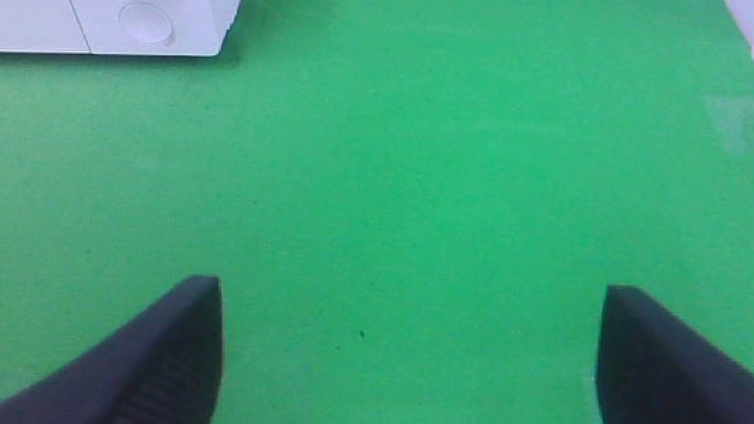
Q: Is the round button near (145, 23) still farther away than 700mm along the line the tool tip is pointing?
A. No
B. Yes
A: A
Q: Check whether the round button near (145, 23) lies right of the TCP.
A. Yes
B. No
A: B
